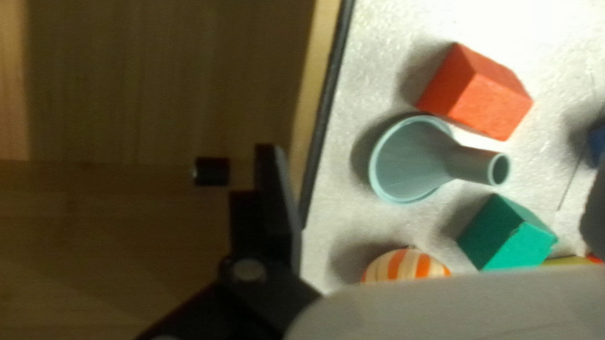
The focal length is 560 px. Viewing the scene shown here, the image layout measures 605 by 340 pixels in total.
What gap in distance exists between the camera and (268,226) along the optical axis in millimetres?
115

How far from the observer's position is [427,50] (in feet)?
0.982

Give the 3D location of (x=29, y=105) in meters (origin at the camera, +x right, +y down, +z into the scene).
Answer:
(-0.125, -0.030, 0.243)

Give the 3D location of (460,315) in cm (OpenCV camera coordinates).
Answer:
(2.2, 2.0, 8.1)

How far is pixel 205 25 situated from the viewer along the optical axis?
0.245m

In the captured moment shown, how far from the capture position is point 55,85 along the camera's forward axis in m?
0.242

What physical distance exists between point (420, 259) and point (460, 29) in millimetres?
128

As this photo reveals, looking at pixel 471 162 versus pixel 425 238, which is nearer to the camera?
pixel 471 162

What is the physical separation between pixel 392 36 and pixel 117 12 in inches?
5.45

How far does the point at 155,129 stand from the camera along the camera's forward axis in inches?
10.32

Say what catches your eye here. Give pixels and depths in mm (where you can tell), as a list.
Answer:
- black bar handle (337, 62)
- grey-green plastic funnel (405, 160): 315 mm
- orange-striped white ball (405, 266): 324 mm
- open wooden drawer (105, 77): 246 mm
- red block (475, 91): 281 mm

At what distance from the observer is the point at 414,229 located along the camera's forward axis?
354 mm

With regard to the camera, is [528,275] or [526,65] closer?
[528,275]

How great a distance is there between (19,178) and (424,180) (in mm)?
209

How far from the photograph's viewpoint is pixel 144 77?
25.0cm

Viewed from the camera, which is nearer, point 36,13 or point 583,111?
point 36,13

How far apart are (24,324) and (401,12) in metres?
0.222

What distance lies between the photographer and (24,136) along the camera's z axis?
24.9cm
